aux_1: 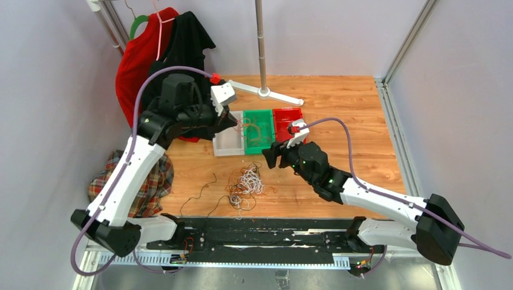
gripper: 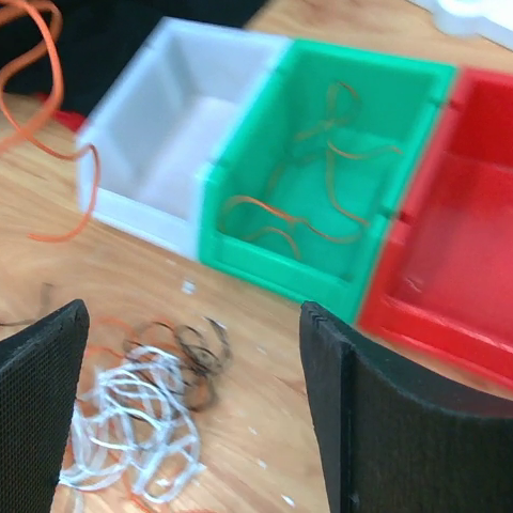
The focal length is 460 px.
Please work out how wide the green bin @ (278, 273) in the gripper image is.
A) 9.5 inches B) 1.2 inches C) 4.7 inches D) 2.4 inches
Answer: C
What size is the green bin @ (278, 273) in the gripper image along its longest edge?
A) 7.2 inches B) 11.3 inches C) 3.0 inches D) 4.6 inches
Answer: A
